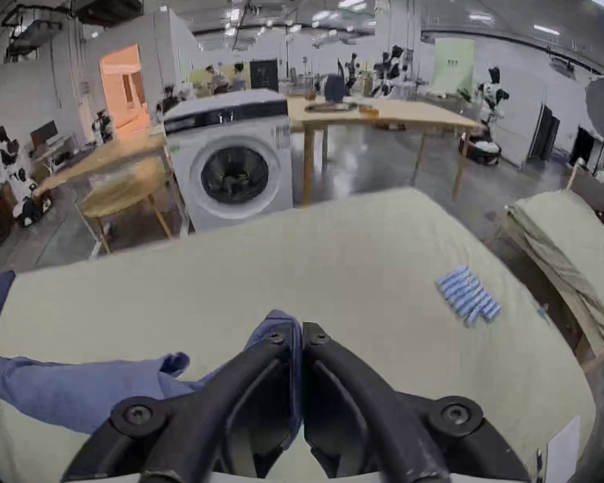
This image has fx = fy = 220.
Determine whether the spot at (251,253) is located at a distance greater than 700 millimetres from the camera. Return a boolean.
False

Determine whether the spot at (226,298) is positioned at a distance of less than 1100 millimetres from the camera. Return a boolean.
True

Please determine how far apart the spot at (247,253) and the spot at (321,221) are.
Around 235 millimetres.

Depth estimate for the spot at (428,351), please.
Around 358 millimetres.

